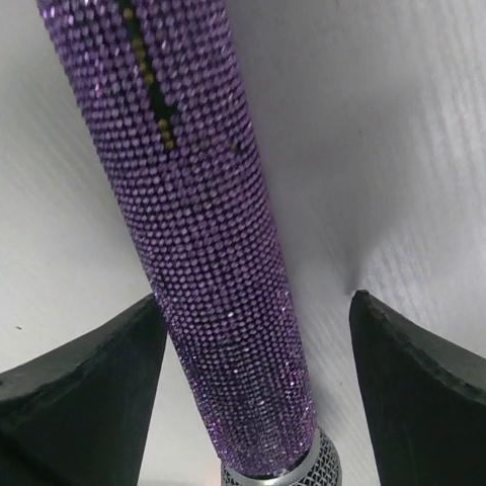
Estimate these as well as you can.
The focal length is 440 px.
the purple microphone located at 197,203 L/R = left
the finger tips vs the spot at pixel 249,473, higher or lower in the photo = higher
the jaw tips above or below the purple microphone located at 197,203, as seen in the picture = below
